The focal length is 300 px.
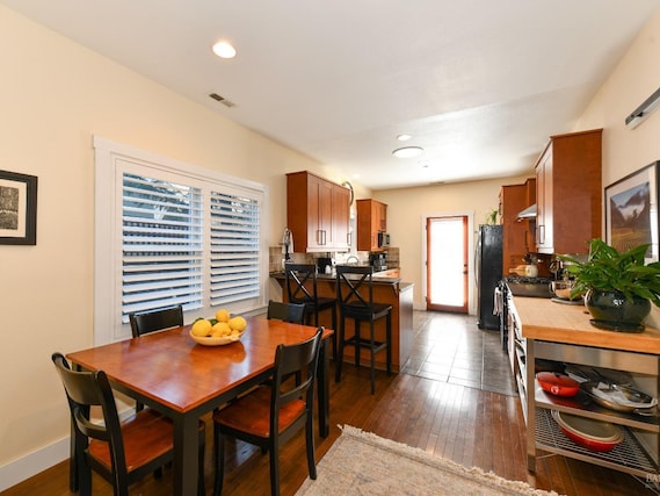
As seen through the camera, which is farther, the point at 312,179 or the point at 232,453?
the point at 312,179

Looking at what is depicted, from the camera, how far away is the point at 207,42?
198 centimetres

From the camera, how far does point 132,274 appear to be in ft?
7.56

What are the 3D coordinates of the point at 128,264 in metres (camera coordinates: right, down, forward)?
(-1.56, 0.13, 2.27)

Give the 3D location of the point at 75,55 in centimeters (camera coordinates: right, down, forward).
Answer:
(-171, -129, 196)

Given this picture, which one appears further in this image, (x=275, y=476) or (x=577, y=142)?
(x=577, y=142)

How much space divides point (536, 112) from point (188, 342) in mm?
3752

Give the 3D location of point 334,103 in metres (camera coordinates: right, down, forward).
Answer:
(0.04, -1.36, 2.89)

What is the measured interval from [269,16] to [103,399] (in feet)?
6.88

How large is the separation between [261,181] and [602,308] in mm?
3250

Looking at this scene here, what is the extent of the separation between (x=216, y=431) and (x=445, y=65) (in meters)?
2.88

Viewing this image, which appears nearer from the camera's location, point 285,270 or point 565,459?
point 565,459

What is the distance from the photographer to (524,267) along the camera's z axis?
443cm

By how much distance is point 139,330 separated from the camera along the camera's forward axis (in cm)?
203

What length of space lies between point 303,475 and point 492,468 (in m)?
1.19

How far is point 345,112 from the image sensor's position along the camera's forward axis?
3074 mm

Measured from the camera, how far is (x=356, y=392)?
2.96 meters

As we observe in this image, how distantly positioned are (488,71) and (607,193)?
4.37 ft

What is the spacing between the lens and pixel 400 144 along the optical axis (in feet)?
13.3

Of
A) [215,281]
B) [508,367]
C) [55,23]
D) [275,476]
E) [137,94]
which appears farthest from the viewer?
[508,367]

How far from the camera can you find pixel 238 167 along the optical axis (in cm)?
332

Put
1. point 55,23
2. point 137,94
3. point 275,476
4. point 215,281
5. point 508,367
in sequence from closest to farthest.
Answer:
point 275,476 < point 55,23 < point 137,94 < point 215,281 < point 508,367

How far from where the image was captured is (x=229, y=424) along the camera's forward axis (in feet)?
5.23
